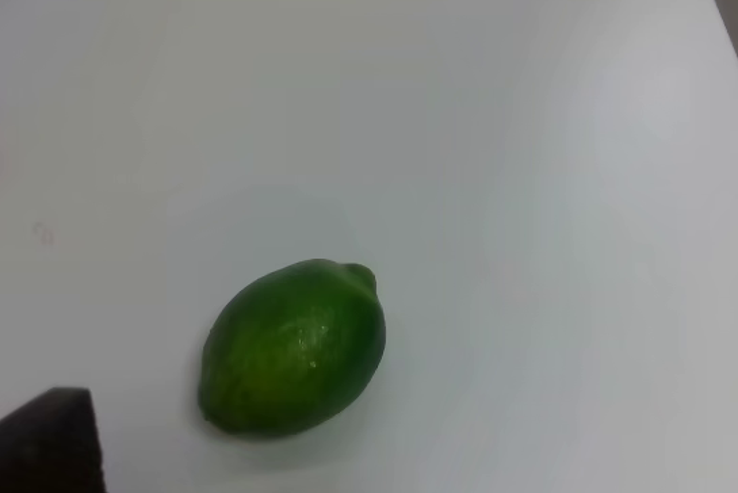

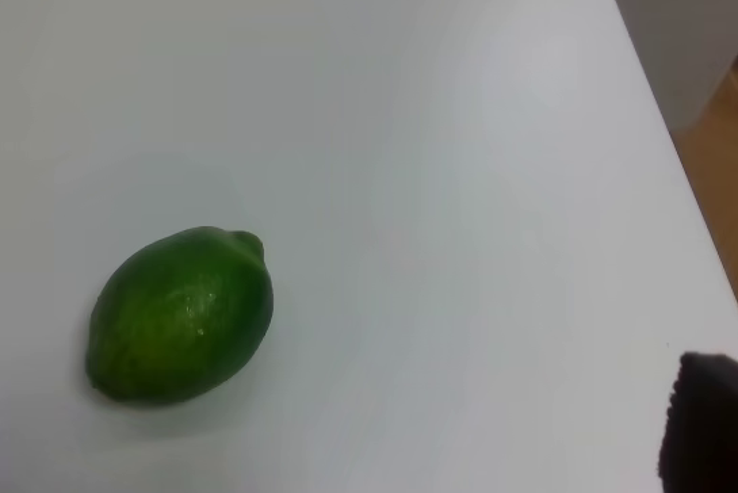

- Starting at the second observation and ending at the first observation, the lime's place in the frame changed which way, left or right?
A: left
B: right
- B
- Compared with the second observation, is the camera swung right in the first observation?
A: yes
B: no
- B
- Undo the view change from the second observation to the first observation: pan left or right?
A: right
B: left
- A
